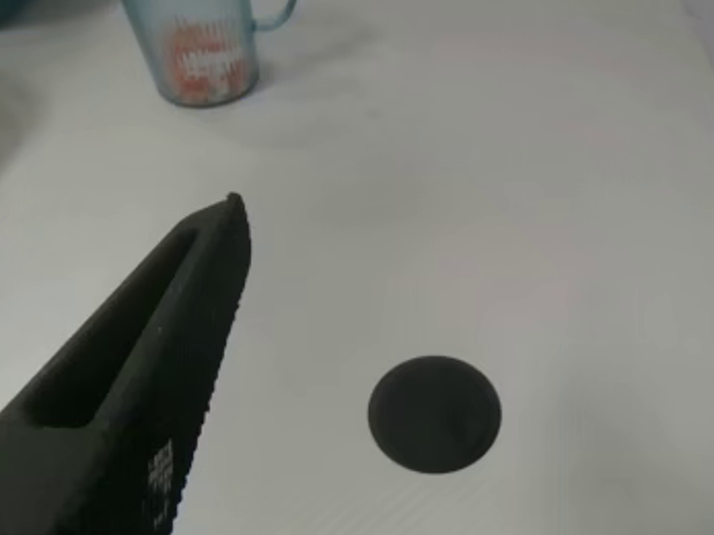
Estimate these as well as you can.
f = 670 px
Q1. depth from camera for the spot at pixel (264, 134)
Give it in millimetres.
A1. 439 millimetres.

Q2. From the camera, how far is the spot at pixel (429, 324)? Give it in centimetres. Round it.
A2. 33 centimetres.

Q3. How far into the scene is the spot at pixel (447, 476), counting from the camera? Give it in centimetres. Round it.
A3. 28 centimetres.

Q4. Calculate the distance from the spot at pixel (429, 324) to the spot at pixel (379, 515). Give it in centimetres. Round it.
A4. 10 centimetres.

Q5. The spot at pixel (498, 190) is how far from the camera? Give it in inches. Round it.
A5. 15 inches.

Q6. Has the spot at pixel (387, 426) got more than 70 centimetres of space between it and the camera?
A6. Nope.

